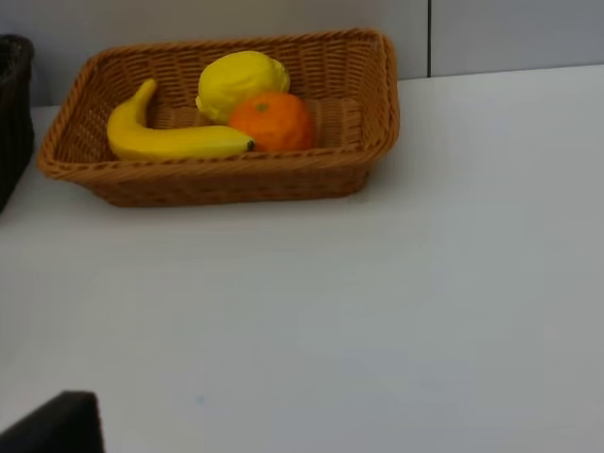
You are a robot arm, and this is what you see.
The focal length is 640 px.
If the orange at column 277, row 119 were exchanged with the banana, would the orange at column 277, row 119 have to travel leftward in the camera's view?
Options: no | yes
Answer: yes
Turning the photo upside down by flipping it top to bottom, on which side would the banana appear, right or left?
Options: left | right
Answer: left
